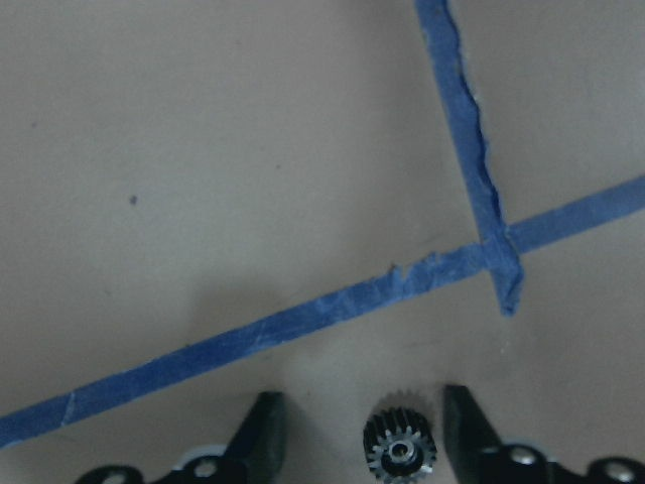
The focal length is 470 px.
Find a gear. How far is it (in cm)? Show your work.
Location: (397, 439)
Edges: (364, 445), (434, 445)
Apparent size = 434 - 364 = 70 px
Physical size ≈ 2.2 cm
Depth = focal length * physical size / apparent size = 470 * 2.2 / 70 = 14.8 cm
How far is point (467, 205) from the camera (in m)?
0.137
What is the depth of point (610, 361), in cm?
15.3
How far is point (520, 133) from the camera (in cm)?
13.3
